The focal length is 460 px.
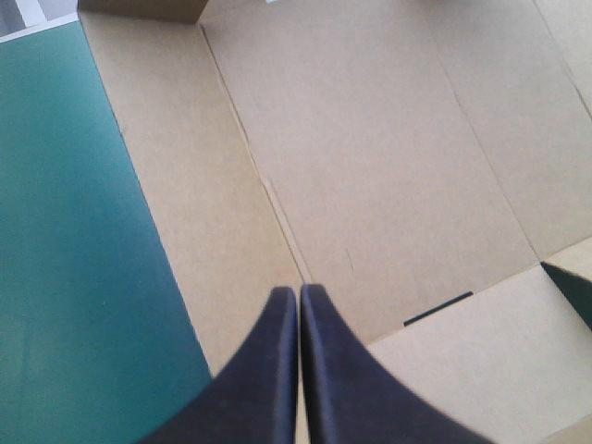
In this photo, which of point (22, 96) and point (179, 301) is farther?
point (22, 96)

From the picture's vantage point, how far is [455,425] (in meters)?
0.061

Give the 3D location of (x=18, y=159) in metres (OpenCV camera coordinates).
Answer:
(-0.291, -0.042, 0.493)

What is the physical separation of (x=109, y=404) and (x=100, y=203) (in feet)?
0.631

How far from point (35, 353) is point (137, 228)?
12.9 centimetres

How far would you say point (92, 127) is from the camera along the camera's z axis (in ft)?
1.691

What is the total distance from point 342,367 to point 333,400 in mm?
10

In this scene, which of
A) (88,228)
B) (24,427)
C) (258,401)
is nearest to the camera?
(258,401)

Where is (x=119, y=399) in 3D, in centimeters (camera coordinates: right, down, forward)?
(-12.6, 14.6, 33.7)

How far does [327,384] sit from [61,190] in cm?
45.8

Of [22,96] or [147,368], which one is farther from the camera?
[22,96]

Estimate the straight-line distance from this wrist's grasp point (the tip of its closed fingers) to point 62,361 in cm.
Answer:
31.2

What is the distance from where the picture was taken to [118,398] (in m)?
0.338

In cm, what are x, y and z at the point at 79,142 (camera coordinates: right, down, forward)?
(-23.3, -6.2, 50.3)

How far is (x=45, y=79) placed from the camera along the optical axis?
0.573m

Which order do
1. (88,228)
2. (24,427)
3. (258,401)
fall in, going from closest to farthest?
(258,401) → (24,427) → (88,228)

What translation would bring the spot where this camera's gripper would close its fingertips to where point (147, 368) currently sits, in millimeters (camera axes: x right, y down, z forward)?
(-111, 97, 230)

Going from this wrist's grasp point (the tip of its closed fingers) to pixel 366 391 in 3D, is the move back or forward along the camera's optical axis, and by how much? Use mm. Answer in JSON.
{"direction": "back", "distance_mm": 50}

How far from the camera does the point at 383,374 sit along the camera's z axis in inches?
3.03

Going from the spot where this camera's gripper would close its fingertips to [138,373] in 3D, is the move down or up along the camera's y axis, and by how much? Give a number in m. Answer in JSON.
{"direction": "down", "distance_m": 0.100}

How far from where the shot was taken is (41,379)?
0.350 metres

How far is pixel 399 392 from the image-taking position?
0.071 meters

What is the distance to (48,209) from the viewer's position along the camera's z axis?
449 mm

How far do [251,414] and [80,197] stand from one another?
1.450ft

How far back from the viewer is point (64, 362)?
35.7 centimetres

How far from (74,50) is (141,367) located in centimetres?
44.8
